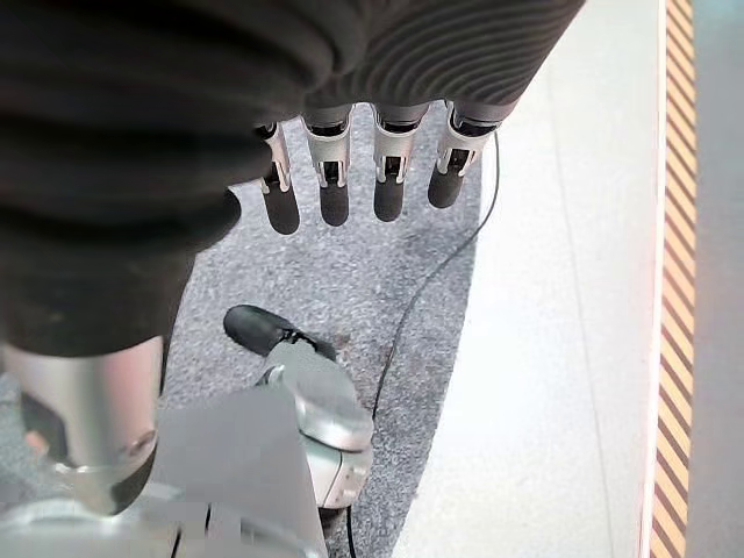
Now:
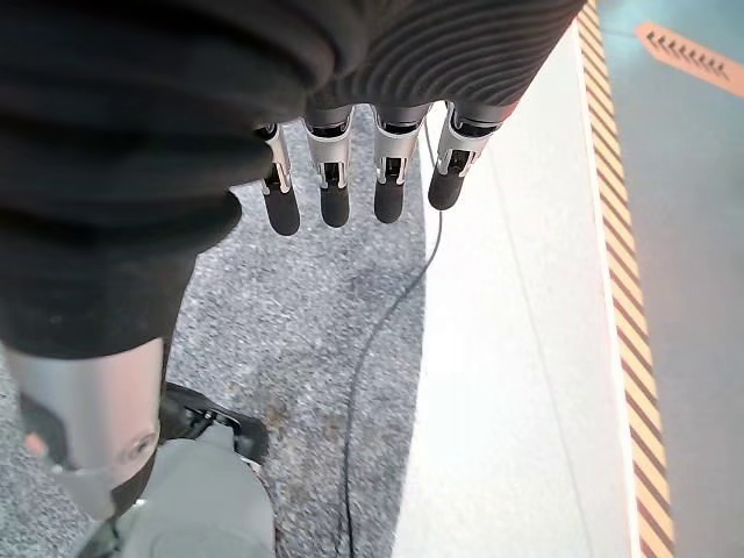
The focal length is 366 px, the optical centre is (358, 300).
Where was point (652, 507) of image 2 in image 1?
[671, 459]
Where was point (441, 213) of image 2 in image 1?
[497, 181]
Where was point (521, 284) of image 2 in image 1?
[569, 249]
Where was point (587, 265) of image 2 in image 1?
[641, 235]
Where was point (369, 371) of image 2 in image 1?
[419, 315]
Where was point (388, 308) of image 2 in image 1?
[440, 264]
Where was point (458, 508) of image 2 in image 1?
[487, 432]
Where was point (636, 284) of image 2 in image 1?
[691, 255]
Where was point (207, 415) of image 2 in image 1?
[293, 334]
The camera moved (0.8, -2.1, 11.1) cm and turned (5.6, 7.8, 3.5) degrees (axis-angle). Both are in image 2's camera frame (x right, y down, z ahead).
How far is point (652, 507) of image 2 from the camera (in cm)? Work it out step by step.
In image 1: (671, 459)
Lens distortion: small
Without the rotation = (671, 459) rotated by (-5.6, -7.8, -3.5) degrees = (613, 467)
Shift in y = 467 - 507 = -40 px
Pixels from centre = 467 - 300 = 167 px
Depth = (focal length * move down - pixels from centre * move ahead) / shift = (366 * (-2.1) - 167 * 11.1) / (-40) = (-768.6 - 1853.7) / (-40) = -2622.3 / (-40) = 65.6 cm
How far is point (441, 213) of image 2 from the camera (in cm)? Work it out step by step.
In image 1: (497, 181)
Lens distortion: small
Without the rotation = (497, 181) rotated by (-5.6, -7.8, -3.5) degrees = (434, 217)
Shift in x = 434 - 441 = -7 px, too small to triangulate
Estimated depth: about 71.8 cm
